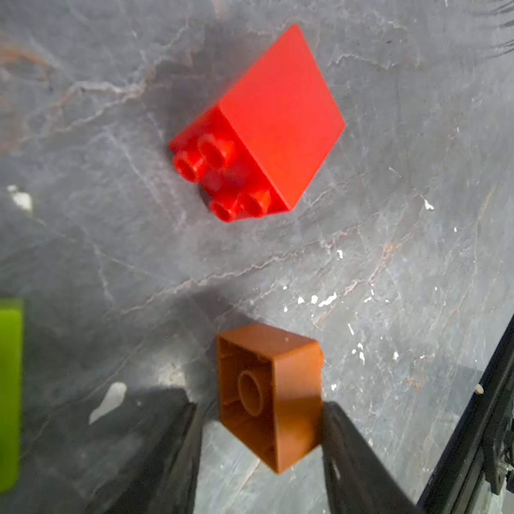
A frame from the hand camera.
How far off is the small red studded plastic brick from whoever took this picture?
about 7.2 centimeters

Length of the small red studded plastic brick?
about 4.8 centimeters

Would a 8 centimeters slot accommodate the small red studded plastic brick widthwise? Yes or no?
yes

